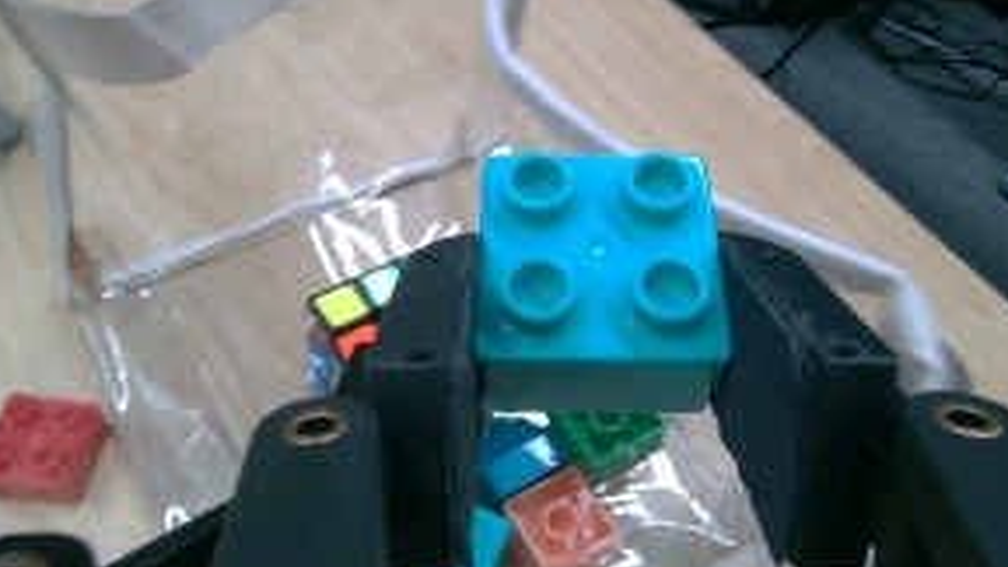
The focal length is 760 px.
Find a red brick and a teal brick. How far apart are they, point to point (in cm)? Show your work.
Red brick: at (36, 446), depth ~ 26.2 cm
Teal brick: at (600, 281), depth ~ 9.1 cm
Gap in the image plane ~ 19.2 cm
Depth gap = 26.2 - 9.1 = 17.1 cm
Straight-line distance = sqrt(gap in the image plane**2 + depth gap**2) = sqrt(19.2**2 + 17.1**2) = 25.7 cm
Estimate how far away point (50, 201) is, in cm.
26.3
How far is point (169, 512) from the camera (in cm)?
27.3
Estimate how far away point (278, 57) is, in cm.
43.2
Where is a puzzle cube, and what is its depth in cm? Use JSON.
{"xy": [348, 309], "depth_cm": 27.1}
